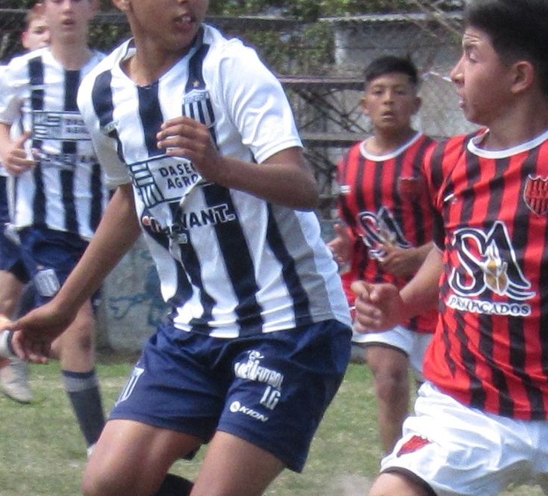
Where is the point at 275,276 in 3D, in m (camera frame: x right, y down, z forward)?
(0.00, 0.07, 8.74)

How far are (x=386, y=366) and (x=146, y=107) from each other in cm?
588

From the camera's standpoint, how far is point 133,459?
8.50m

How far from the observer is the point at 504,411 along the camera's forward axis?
303 inches

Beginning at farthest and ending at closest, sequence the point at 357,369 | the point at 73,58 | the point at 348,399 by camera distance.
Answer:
1. the point at 357,369
2. the point at 348,399
3. the point at 73,58

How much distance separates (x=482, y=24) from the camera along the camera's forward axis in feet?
26.6

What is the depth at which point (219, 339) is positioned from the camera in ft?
28.6

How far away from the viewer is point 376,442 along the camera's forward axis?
59.1 feet

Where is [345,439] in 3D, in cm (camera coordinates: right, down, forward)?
(37, 99, 1821)

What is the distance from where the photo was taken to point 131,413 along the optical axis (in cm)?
869

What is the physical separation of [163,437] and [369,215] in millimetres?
7372

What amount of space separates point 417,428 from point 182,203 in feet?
4.13

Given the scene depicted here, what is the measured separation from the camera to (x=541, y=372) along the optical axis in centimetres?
775

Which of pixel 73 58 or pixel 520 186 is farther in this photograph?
pixel 73 58

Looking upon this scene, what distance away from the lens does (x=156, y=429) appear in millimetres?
8611

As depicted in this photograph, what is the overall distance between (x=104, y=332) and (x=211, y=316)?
18.8 meters

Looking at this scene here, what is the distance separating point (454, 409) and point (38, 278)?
8.73 metres

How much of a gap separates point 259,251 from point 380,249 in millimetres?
447

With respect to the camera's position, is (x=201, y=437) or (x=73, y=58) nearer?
(x=201, y=437)

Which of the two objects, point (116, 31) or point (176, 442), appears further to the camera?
point (116, 31)

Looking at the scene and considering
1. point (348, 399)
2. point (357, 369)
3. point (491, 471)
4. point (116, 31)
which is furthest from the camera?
point (116, 31)

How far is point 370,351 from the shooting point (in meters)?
14.9

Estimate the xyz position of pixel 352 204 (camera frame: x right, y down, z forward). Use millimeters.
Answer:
(355, -194, 15965)
